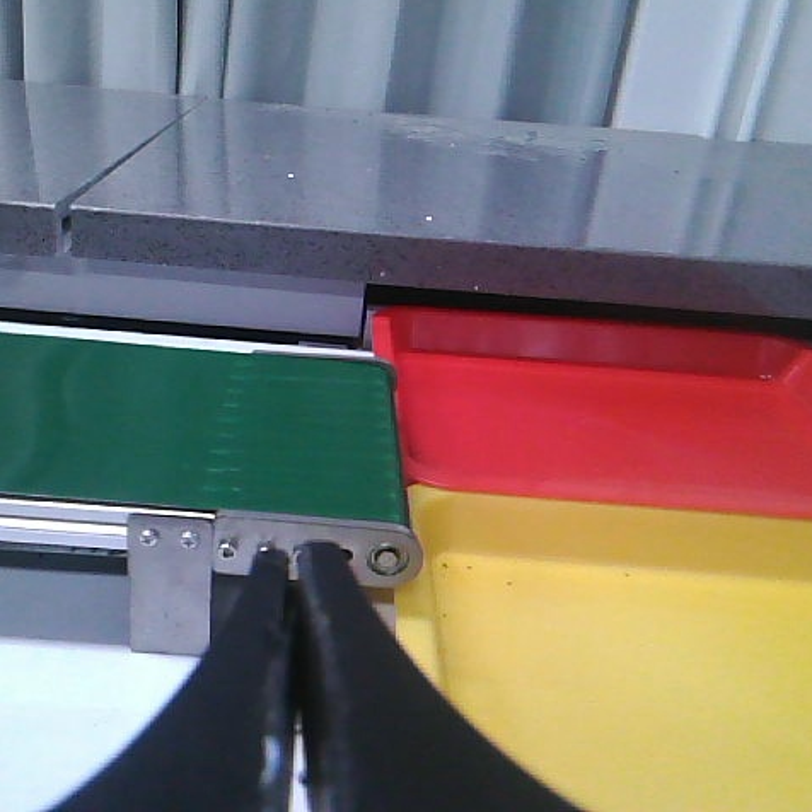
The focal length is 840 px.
Is the yellow tray near (640,642) positioned to the left or right of the gripper in this frame? Reply in plain English.
Going by the photo, right.
In this camera frame, is the yellow tray near (640,642) above or below where the gripper is pointing, i.e. should it move up or down? Reply in plain English.
Looks like down.
Along the approach direction, how far is the yellow tray near (640,642) past the fingertips? Reply in plain English.
The yellow tray near (640,642) is 21 cm ahead.
